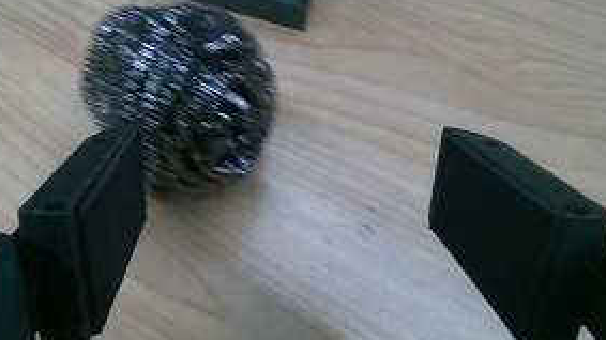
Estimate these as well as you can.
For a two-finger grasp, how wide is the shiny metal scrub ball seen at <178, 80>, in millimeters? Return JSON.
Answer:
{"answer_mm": 55}
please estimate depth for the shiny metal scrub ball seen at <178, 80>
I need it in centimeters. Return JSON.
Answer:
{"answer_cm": 13.1}
